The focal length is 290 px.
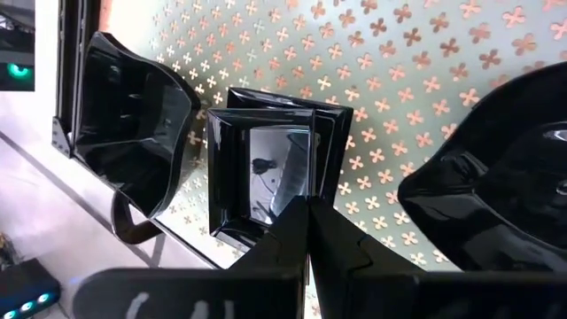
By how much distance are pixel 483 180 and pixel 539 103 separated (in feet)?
0.107

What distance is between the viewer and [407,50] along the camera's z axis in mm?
130

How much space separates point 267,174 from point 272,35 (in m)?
0.085

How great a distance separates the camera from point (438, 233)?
115mm

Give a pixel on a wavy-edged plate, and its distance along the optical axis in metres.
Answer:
(133, 124), 0.215 metres

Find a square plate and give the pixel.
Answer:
(261, 168)

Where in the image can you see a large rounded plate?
(496, 177)

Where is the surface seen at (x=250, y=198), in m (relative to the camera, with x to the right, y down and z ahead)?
(-0.017, 0.017, 0.136)

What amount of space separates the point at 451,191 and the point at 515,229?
2.6 cm

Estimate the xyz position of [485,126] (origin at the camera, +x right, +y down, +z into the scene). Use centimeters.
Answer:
(7.4, -1.3, 10.5)

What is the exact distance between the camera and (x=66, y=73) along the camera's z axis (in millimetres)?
448

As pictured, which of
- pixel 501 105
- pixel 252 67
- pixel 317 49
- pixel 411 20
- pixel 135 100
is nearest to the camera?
pixel 501 105

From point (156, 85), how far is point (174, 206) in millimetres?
95

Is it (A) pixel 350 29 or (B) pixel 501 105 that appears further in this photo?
(A) pixel 350 29

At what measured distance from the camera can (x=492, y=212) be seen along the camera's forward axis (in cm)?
11.2

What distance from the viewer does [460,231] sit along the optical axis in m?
0.113

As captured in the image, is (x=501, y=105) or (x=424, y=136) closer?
(x=501, y=105)

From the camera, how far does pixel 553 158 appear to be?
100 millimetres

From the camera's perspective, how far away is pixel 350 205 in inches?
6.21

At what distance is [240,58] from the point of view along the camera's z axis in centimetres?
17.5
